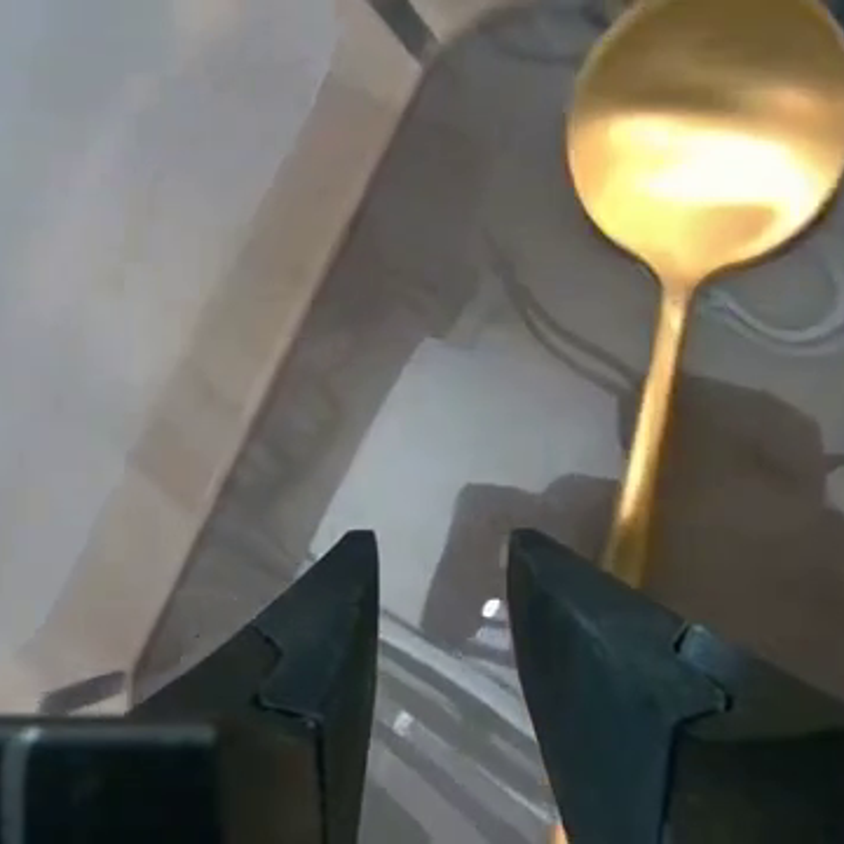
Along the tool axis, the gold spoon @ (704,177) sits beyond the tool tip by 2.4 centimetres.
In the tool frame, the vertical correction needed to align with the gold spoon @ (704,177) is 5.1 centimetres up.
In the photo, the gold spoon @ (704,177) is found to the right of the gripper.
